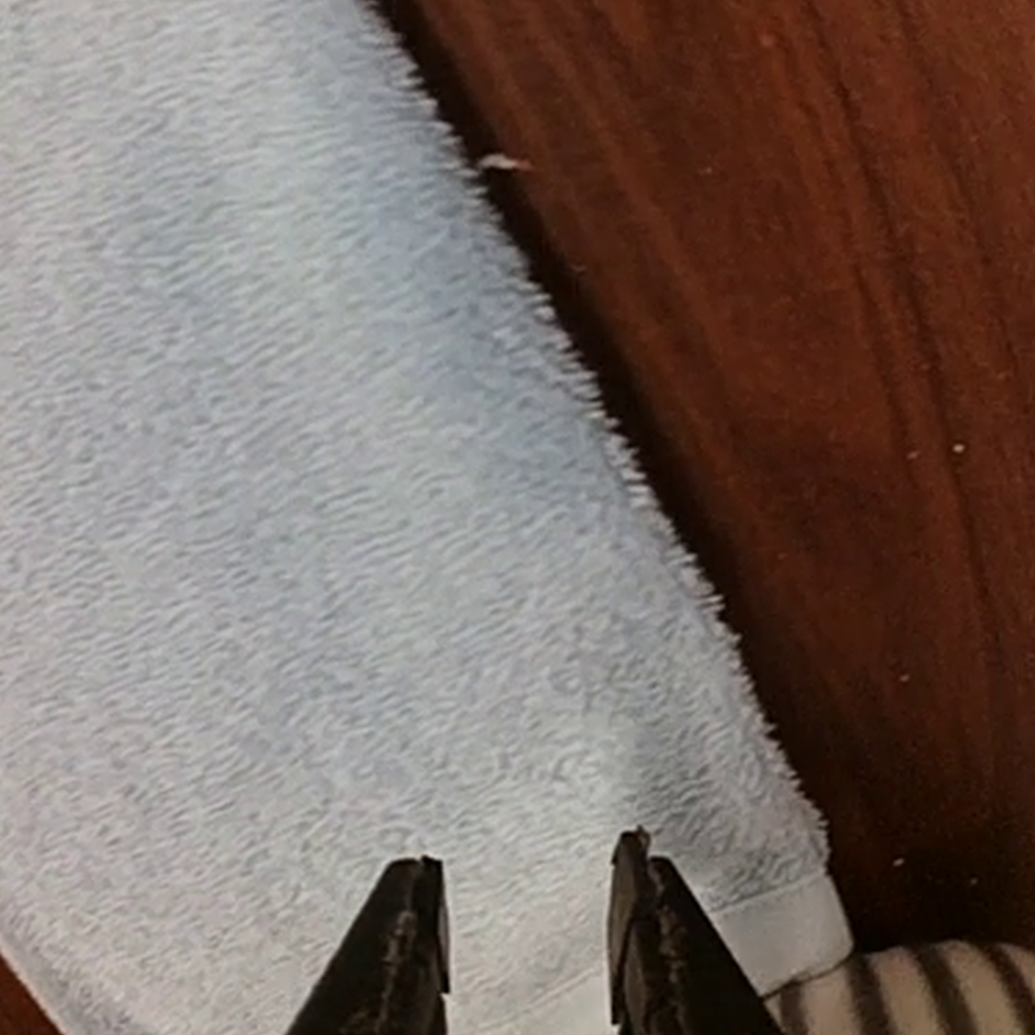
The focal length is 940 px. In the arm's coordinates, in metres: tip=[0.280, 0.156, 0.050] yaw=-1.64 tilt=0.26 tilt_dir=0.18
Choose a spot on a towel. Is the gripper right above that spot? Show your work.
Towel: at (208, 543)
Spot straight below the gripper: (547, 718)
Error right in the image ~ -0.051 m
Error up in the image ~ 0.027 m
Image right, in the arm's axes = (cos(yaw), sin(yaw)) = (cos(-1.64), sin(-1.64)) = (-0.069, -0.998)
Image up, in the arm's axes = (-sin(yaw), cos(yaw)) = (0.998, -0.069)
Move = error right * image right + error up * image up = -0.051 * (-0.069, -0.998) + 0.027 * (0.998, -0.069) = (0.030, 0.049) m
New position = tip + move = (0.280, 0.156) + (0.030, 0.049) = (0.310, 0.205) m
Length of the move = sqrt(0.030**2 + 0.049**2) = 0.057 m
Lined up (within 0.02 m)? 0.057 >= 0.02, so no
